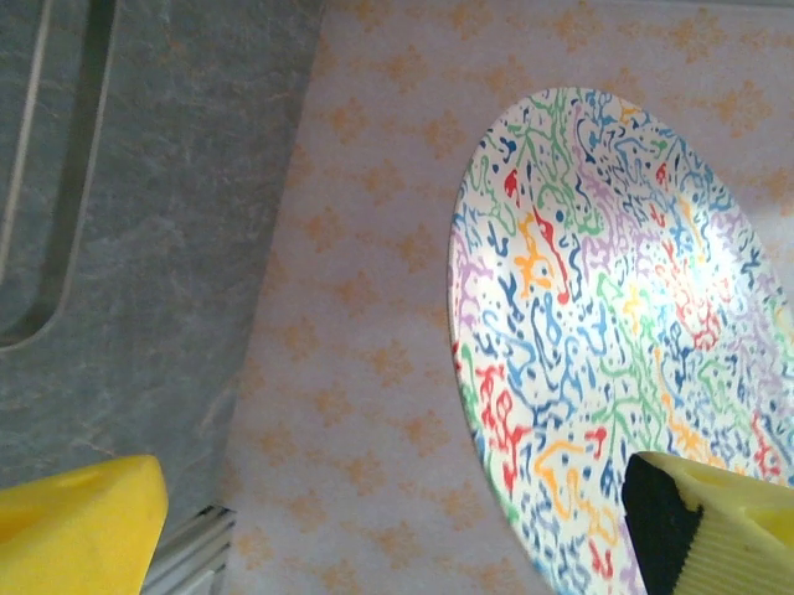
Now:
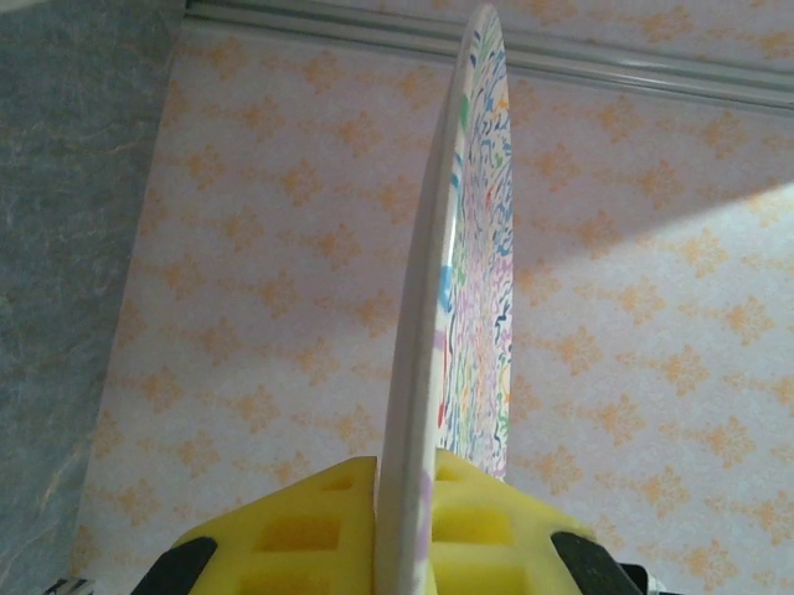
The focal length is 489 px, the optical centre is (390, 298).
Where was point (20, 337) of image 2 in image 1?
[190, 271]
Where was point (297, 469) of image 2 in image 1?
[428, 426]
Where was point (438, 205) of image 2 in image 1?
moved
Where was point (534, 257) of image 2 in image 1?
hidden
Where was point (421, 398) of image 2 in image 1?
moved
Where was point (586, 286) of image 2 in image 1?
[771, 248]
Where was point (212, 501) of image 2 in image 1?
[344, 450]
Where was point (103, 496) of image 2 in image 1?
[245, 435]
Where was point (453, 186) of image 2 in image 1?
moved
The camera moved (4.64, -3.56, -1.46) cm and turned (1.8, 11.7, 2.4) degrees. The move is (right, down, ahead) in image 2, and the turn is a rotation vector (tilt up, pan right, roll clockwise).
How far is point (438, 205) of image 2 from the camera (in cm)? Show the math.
Match in image 1: it moved, so can't triangulate
Estimated depth ≈ 8.2 cm
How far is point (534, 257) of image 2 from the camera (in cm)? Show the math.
Match in image 1: hidden, so can't triangulate
Estimated depth ≈ 58.7 cm
